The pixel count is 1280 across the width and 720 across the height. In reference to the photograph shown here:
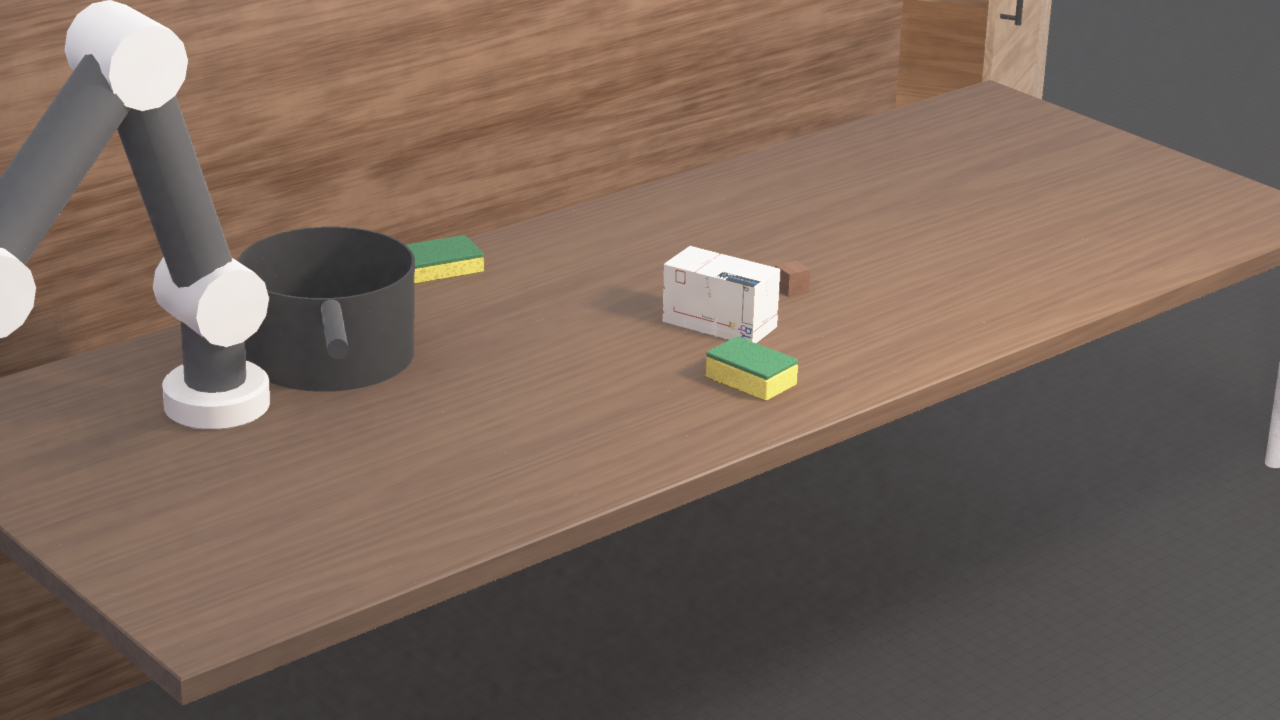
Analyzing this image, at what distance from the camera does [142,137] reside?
2615 mm

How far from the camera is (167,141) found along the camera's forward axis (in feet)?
8.610

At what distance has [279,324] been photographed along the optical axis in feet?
9.324

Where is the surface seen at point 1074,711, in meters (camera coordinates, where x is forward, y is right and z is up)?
(3.430, 0.579, -0.468)

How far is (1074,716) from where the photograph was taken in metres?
3.419

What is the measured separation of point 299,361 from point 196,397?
0.440 ft

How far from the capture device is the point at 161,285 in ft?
9.063

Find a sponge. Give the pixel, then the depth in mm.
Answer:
(446,258), 3137 mm

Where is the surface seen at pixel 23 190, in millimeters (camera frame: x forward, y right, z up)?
(2490, -597, 164)

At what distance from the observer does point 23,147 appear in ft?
8.272

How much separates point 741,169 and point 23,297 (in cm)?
126.5

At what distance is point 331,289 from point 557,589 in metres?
0.809

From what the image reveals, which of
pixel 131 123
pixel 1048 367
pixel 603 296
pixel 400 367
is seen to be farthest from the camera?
pixel 1048 367

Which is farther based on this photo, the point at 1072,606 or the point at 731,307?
the point at 1072,606

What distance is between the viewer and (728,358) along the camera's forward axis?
113.95 inches

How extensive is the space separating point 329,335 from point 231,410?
0.550ft

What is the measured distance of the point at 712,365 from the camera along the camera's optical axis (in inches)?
114.50

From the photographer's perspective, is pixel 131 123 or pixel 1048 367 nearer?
pixel 131 123
